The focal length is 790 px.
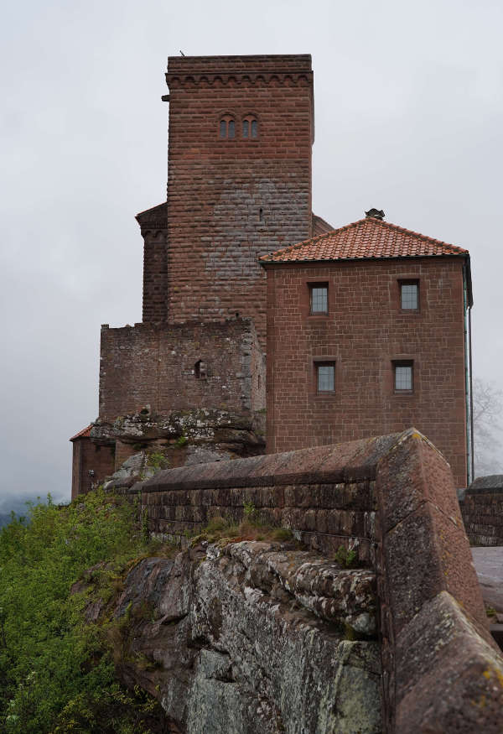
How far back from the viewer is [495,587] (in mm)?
5836

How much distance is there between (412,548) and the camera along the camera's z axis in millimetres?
3959

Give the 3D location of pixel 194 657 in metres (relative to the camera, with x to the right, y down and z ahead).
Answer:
(-0.56, 2.86, 7.80)

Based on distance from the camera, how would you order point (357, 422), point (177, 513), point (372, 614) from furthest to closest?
point (357, 422)
point (177, 513)
point (372, 614)

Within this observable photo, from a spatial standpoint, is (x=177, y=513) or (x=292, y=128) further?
(x=292, y=128)

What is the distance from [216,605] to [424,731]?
4.69 meters

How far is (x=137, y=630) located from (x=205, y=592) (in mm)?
2257

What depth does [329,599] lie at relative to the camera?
4895 millimetres

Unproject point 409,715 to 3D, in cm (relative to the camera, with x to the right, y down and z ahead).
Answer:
(60, 131, 298)

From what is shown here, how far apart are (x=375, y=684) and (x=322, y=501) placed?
2.00 meters

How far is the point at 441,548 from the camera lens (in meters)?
3.86

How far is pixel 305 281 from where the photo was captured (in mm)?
20672

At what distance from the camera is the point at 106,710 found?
352 inches

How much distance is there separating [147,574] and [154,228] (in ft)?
90.8

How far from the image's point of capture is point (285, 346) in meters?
20.4

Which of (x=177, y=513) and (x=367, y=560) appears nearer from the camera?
(x=367, y=560)

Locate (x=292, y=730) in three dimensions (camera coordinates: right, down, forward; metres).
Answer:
(0.25, 2.26, 4.93)

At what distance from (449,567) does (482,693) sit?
102cm

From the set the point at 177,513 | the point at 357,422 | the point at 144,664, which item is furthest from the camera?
the point at 357,422

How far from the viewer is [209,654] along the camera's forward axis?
7.32 meters

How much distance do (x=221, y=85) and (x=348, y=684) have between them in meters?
31.2

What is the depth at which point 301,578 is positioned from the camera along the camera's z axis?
215 inches

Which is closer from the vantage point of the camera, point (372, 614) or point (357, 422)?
point (372, 614)
